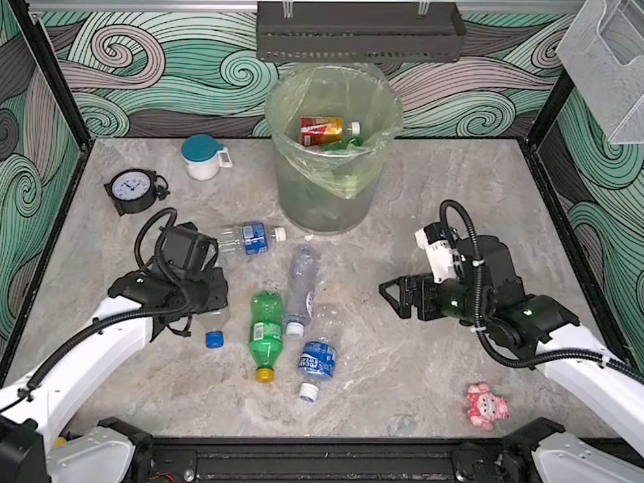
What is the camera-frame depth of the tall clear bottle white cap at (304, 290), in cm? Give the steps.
True span ≈ 18.9 cm
Edges: (298, 336), (310, 245)
Span in pixels = √((310 - 298)² + (336 - 245)²) = 92 px
Focal length ≈ 470 px
Distance = focal length × true span / span in pixels = 470 × 18.9 / 92 = 96.6 cm
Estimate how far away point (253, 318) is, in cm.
89.0
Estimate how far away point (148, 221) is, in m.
0.761
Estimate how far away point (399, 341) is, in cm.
89.7
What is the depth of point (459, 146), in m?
1.224
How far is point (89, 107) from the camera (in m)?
1.201
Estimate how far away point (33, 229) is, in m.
1.045
